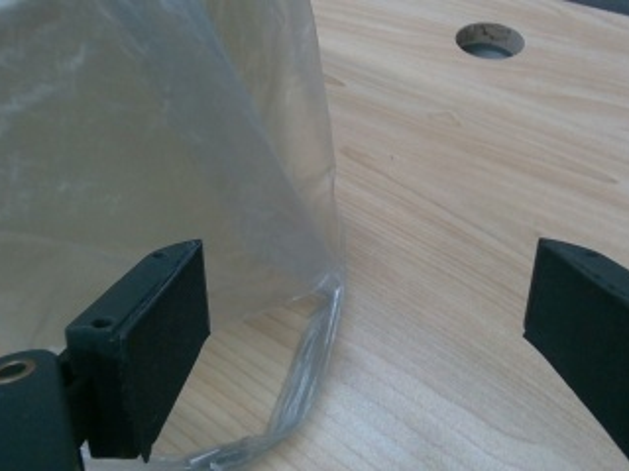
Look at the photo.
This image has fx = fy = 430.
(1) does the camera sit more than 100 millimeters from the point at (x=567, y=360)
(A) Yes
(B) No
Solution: (B) No
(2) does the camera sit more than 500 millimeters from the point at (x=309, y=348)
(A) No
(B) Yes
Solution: (A) No
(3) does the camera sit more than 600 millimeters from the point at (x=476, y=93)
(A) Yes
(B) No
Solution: (B) No
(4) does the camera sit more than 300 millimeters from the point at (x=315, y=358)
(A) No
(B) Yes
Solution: (A) No
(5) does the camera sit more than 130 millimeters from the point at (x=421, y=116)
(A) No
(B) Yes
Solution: (B) Yes
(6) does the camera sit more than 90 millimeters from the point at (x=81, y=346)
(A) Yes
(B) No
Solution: (B) No
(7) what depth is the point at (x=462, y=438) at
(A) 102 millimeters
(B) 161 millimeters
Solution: (B) 161 millimeters
